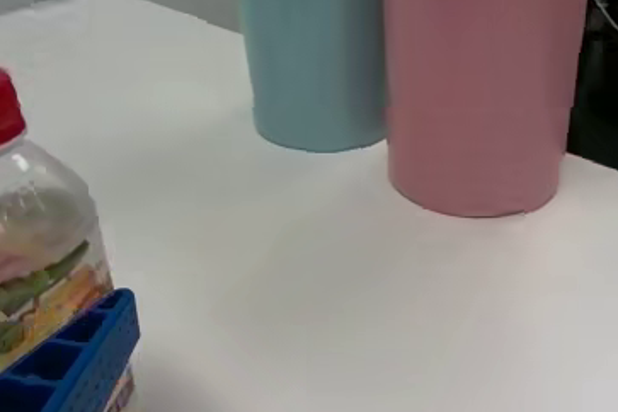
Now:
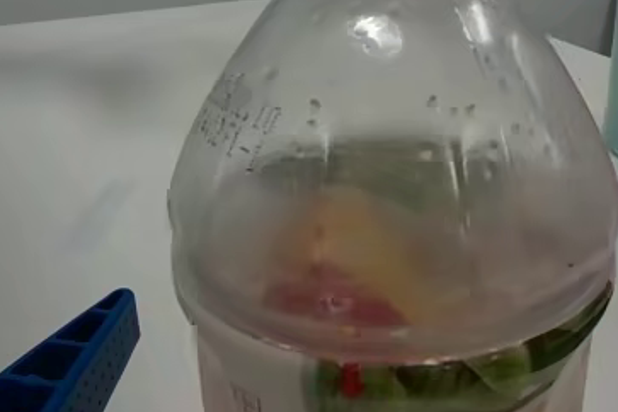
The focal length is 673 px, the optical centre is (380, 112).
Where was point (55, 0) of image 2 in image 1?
out of view
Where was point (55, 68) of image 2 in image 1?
out of view
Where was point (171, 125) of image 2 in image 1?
out of view
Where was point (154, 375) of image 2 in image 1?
out of view
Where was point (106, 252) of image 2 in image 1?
out of view
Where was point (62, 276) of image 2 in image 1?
out of view
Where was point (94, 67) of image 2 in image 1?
out of view
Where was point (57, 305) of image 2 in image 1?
out of view
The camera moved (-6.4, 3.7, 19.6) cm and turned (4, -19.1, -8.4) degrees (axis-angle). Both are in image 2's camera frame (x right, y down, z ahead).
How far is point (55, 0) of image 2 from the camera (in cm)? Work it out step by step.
In image 1: out of view, so can't triangulate
Estimated depth ~ 130.1 cm
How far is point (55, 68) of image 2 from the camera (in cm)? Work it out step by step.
In image 1: out of view, so can't triangulate
Estimated depth ~ 64.1 cm
